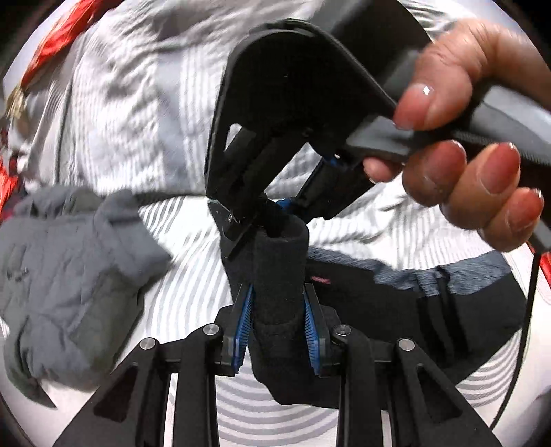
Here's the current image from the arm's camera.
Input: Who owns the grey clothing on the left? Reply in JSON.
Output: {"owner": null, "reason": "can't tell from the photo"}
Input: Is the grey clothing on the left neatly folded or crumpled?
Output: Crumpled
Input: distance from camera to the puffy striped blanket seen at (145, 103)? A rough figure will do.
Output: 27 cm
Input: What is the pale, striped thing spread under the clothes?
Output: Striped bedding
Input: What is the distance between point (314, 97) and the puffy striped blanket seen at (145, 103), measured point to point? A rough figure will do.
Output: 37 cm
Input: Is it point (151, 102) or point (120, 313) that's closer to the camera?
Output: Point (120, 313)
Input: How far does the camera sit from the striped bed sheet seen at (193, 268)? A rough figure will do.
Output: 28 cm
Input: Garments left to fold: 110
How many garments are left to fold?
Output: 110 garments
